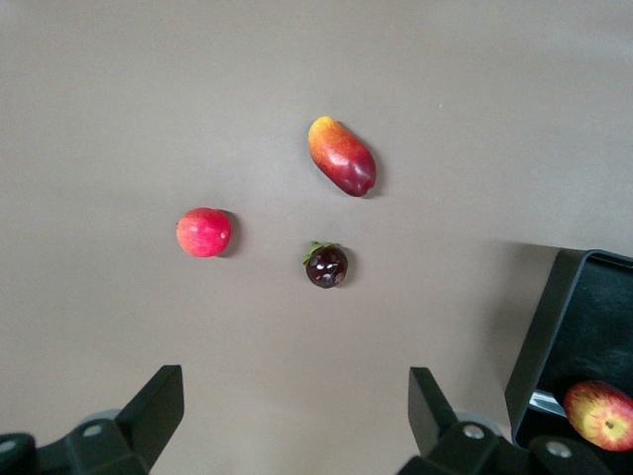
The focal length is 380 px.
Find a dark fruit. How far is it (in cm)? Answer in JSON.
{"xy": [326, 266], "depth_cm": 52.5}
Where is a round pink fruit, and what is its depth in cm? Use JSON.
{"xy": [204, 232], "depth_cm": 55.8}
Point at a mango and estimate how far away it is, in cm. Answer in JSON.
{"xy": [342, 156], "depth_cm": 50.1}
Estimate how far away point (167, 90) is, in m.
0.619
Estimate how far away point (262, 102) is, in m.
0.579
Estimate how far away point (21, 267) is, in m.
0.743
